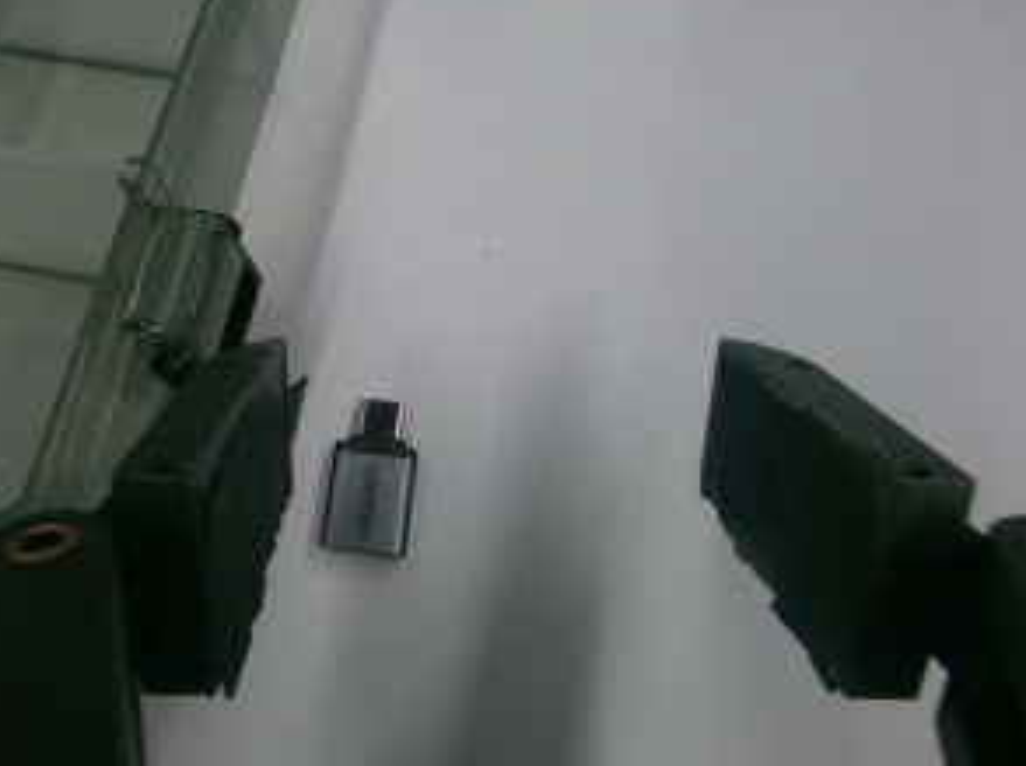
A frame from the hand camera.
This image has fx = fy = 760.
Operator: depth of the small grey USB adapter
Robot: Somewhere near 13.0 centimeters.
Operator: What length does the small grey USB adapter have?
Robot: My estimate is 2.6 centimeters.
Operator: What's the actual width across the small grey USB adapter?
Robot: About 1.3 centimeters across.
